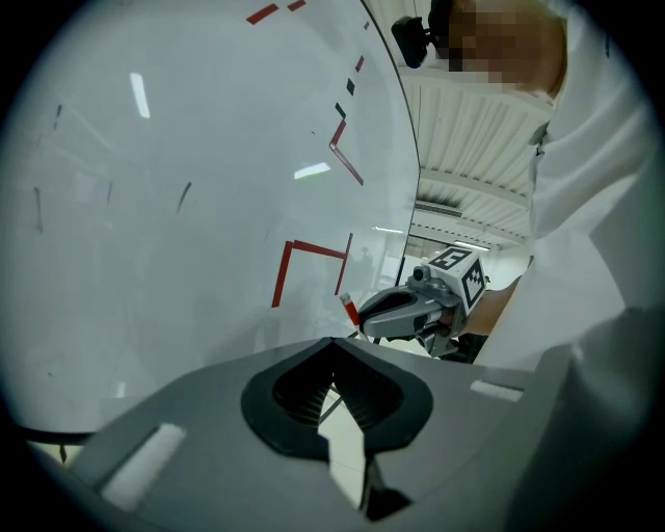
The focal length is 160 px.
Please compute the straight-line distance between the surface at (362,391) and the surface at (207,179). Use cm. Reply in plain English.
distance from the surface at (362,391) to the surface at (207,179) is roughly 17.0 centimetres
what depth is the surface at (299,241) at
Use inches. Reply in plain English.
In camera coordinates, the surface at (299,241) has a depth of 7.4 inches.
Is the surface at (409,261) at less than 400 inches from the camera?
Yes
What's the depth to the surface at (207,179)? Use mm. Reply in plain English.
The distance from the camera to the surface at (207,179) is 89 millimetres.
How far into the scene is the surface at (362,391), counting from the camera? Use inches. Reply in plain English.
Along the camera's viewing axis, the surface at (362,391) is 2.7 inches out.
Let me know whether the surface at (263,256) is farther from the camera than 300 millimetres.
No
